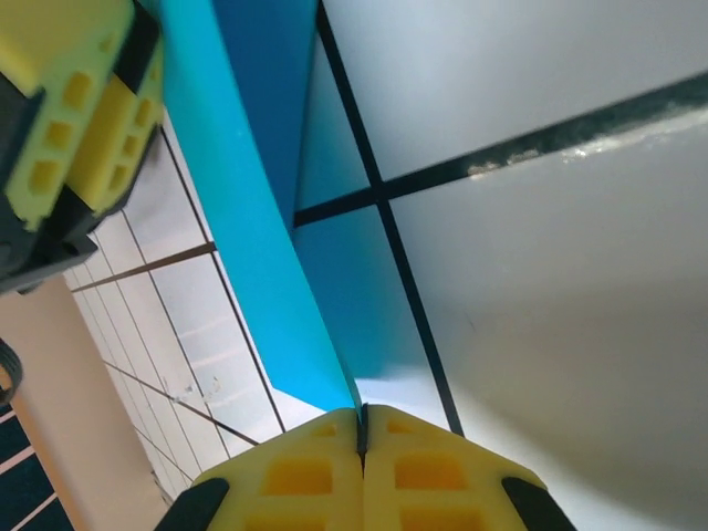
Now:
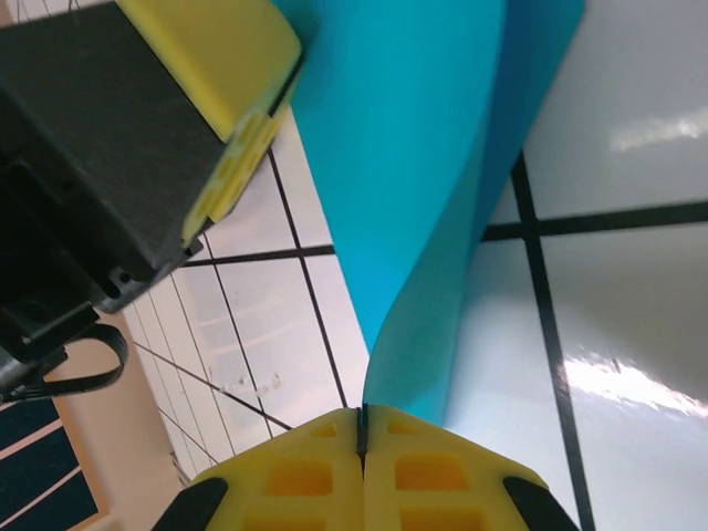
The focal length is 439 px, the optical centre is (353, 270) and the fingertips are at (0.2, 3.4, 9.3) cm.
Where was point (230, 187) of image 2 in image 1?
[100, 170]
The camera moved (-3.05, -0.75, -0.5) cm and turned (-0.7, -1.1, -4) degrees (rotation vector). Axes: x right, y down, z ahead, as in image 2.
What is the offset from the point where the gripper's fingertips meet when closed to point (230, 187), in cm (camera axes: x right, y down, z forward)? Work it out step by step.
Same point in image 1: (100, 170)
Lens distortion: small
With the camera's turn undone = (100, 170) rotated by (0.7, 1.1, 4) degrees = (118, 148)
Parallax in x = 118 - 230 = -112 px
Pixels from centre = 118 - 353 = -235 px
Depth = (focal length · move right - pixels from centre · move ahead) / parallax = (439 · (-3.05) - (-235) · (-0.5)) / (-112) = (-1338.95 - 117.5) / (-112) = -1456.45 / (-112) = 13.0 cm
Right of the camera = (x - centre x) · depth / focal length = (230 - 353) · 13.0 / 439 = -3.6 cm
Down from the camera = (y - centre y) · depth / focal length = (187 - 270) · 13.0 / 439 = -2.5 cm
From the fingertips = (right, down, depth) - fingertips = (-3.6, -2.5, 13.0) - (0.2, 3.4, 9.3) = (-3.8, -5.9, 3.7) cm
Would the fingertips close on that exact spot? no
